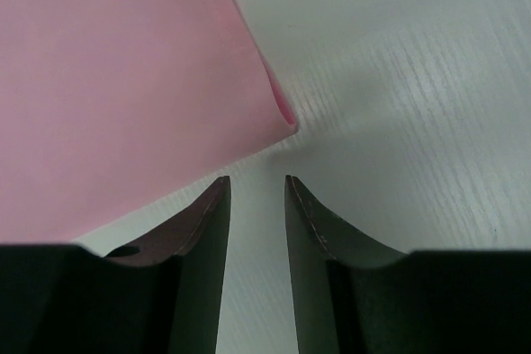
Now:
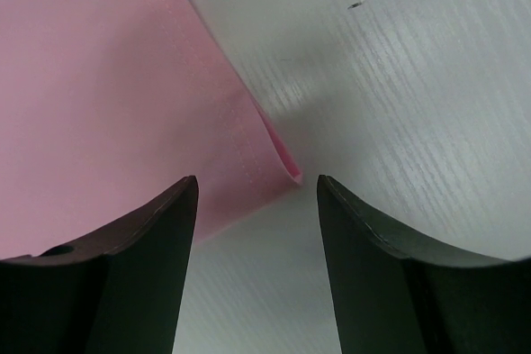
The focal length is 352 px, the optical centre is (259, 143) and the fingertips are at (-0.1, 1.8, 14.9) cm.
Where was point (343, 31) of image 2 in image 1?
[342, 4]
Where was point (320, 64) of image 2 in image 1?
[321, 31]
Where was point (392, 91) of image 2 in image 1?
[380, 59]
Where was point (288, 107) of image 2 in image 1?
[292, 69]
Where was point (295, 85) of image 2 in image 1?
[300, 50]
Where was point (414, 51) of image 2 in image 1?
[402, 29]
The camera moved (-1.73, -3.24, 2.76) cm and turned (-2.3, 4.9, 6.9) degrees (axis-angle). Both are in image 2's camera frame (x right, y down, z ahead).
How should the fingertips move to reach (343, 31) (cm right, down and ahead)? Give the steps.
In image 1: (342, 4)
Lens distortion: small
Without the rotation = (342, 4) rotated by (2.3, -4.9, -6.9) degrees = (294, -18)
Parallax in x = 294 - 343 = -49 px
Pixels from centre = 294 - 259 = 35 px
Depth = (focal length * move right - pixels from centre * move ahead) / parallax = (352 * (-1.73) - 35 * 2.76) / (-49) = (-608.96 - 96.6) / (-49) = -705.56 / (-49) = 14.4 cm
Right of the camera = (x - centre x) * depth / focal length = (343 - 259) * 14.4 / 352 = 3.4 cm
Down from the camera = (y - centre y) * depth / focal length = (31 - 143) * 14.4 / 352 = -4.6 cm
From the fingertips = (right, down, depth) - fingertips = (3.4, -4.6, 14.4) - (-0.1, 1.8, 14.9) = (3.5, -6.4, -0.5) cm
Between the fingers? no
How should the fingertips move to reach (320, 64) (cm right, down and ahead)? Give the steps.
In image 1: (321, 31)
Lens distortion: small
Without the rotation = (321, 31) rotated by (2.3, -4.9, -6.9) degrees = (276, 12)
Parallax in y = 12 - 64 = -52 px
Pixels from centre = 12 - 143 = -131 px
Depth = (focal length * move down - pixels from centre * move ahead) / parallax = (352 * (-3.24) - (-131) * 2.76) / (-52) = (-1140.48 - (-361.56)) / (-52) = -778.92 / (-52) = 15.0 cm
Right of the camera = (x - centre x) * depth / focal length = (320 - 259) * 15.0 / 352 = 2.6 cm
Down from the camera = (y - centre y) * depth / focal length = (64 - 143) * 15.0 / 352 = -3.4 cm
From the fingertips = (right, down, depth) - fingertips = (2.6, -3.4, 15.0) - (-0.1, 1.8, 14.9) = (2.7, -5.2, 0.1) cm
Between the fingers? no
